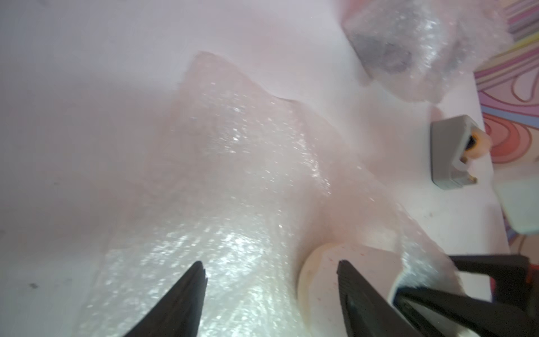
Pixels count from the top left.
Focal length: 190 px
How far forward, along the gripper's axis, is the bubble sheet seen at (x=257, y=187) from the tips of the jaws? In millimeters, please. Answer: 91
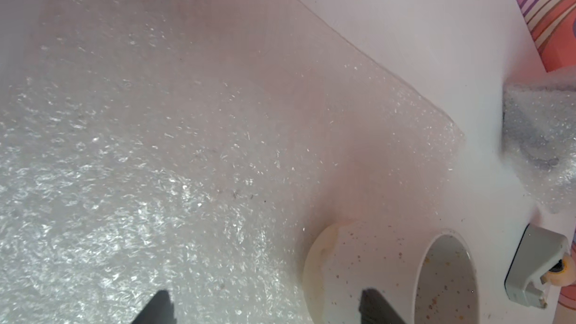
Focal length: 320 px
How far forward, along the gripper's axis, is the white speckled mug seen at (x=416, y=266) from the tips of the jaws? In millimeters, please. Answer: 65
